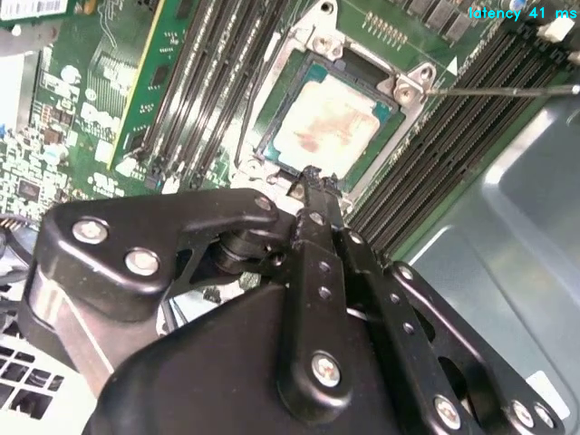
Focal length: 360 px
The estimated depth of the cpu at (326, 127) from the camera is 177mm.
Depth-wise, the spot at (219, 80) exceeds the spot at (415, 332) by 85mm.
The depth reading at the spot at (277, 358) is 66mm.
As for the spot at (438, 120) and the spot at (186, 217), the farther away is the spot at (438, 120).
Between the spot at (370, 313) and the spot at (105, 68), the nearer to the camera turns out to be the spot at (370, 313).
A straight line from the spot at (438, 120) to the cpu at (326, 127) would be 57mm long.
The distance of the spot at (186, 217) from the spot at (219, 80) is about 104mm.
